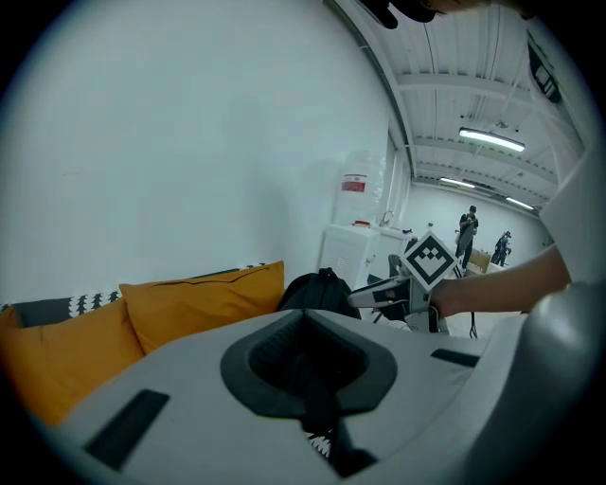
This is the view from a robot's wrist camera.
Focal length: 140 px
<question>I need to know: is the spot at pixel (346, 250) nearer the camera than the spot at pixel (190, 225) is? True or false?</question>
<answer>false</answer>
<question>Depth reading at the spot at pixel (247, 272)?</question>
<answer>Measured from the camera, the spot at pixel (247, 272) is 529 millimeters away.</answer>
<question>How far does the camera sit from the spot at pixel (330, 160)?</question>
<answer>The camera sees the spot at pixel (330, 160) at a depth of 884 millimeters.</answer>
